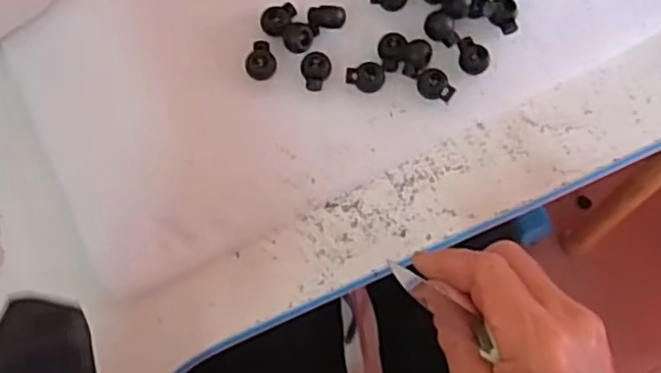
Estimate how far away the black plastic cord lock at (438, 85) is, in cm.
40.2
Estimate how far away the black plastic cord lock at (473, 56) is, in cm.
40.7
